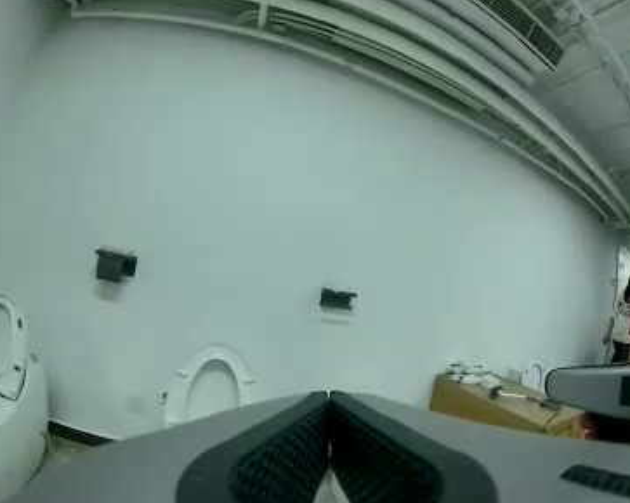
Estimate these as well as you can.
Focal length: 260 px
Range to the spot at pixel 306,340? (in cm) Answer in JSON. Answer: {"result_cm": 135.5}
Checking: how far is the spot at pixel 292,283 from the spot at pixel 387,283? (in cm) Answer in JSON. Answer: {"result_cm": 56.1}
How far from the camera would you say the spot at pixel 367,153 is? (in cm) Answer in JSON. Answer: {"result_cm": 150.7}
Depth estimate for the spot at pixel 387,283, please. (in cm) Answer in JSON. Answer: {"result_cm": 149.3}
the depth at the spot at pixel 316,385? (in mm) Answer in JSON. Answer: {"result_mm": 1352}
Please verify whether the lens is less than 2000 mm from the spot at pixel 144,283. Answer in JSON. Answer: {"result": true}
